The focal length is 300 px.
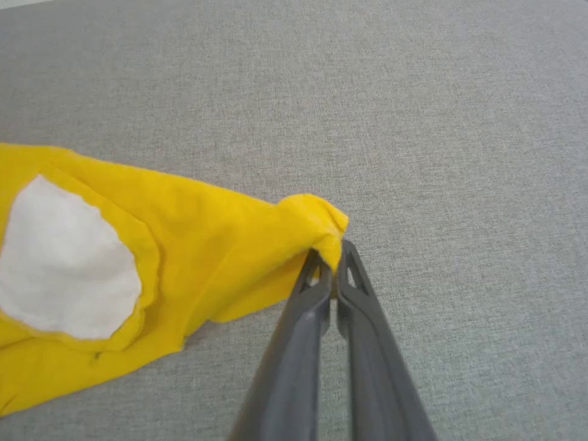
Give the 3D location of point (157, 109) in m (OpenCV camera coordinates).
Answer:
(-0.084, -0.069, 0.194)

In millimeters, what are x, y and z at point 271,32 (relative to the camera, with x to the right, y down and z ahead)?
(-16, -140, 224)

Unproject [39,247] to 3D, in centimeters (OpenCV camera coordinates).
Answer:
(-9.9, 1.1, 12.5)

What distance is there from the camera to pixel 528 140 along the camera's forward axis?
177 mm

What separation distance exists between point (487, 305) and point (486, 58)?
183mm

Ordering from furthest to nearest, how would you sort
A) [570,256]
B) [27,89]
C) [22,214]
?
[27,89] → [570,256] → [22,214]

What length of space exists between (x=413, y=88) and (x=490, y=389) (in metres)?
0.178

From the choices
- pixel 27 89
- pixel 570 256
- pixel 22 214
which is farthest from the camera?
pixel 27 89

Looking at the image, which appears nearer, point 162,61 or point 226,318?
point 226,318

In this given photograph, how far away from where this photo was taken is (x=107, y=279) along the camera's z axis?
13.0 centimetres

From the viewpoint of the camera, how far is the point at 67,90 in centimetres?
20.8

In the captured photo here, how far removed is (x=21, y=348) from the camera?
0.140 meters

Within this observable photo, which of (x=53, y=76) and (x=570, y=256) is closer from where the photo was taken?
(x=570, y=256)

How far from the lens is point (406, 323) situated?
13.6cm

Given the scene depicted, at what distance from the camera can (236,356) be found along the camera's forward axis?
133mm

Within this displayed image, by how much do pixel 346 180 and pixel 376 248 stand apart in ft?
0.135

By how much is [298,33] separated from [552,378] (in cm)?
26.0

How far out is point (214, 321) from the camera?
0.456ft

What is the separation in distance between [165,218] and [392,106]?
0.148m

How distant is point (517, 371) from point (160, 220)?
17.3cm

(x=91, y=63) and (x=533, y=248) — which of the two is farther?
(x=91, y=63)

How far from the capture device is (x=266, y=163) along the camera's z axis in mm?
171

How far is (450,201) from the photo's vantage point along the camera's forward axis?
0.162 metres
